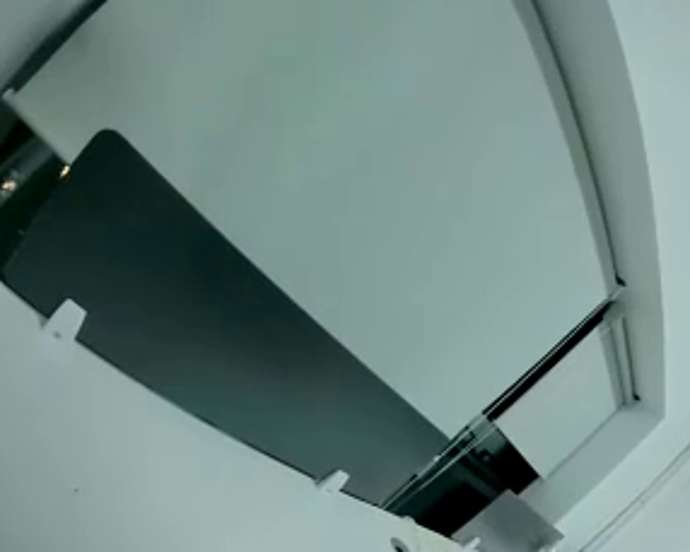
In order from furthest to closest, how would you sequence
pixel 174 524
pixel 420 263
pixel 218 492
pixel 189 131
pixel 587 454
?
pixel 587 454 → pixel 420 263 → pixel 189 131 → pixel 218 492 → pixel 174 524

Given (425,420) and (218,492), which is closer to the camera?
(218,492)

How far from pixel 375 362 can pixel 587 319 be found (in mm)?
721

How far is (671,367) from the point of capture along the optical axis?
0.989m

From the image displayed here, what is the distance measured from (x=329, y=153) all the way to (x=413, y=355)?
18.17 inches

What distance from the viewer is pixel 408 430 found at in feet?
2.086

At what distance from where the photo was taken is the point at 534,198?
30.22 inches

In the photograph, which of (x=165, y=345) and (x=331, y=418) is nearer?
(x=165, y=345)

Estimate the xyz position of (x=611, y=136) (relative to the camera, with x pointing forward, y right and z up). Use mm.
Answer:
(690, 563, 358)

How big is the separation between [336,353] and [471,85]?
545 millimetres

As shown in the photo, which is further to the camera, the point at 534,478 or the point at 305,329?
the point at 534,478

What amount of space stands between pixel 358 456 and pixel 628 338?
1155 mm

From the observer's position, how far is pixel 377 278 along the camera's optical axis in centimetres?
73.4

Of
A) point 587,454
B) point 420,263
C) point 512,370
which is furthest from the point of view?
point 587,454

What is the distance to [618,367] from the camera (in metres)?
1.176

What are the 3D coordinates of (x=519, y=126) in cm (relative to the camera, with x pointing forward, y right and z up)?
(70.5, 33.7, 32.9)

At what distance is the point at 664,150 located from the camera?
643mm

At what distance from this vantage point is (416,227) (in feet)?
2.371

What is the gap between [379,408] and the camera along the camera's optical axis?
60.2 centimetres

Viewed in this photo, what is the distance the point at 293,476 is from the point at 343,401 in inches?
6.99

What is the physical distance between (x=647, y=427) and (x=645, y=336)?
1.926ft

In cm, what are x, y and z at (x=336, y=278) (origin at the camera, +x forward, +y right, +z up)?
(71.2, -1.6, -0.4)

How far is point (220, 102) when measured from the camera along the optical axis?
0.577m
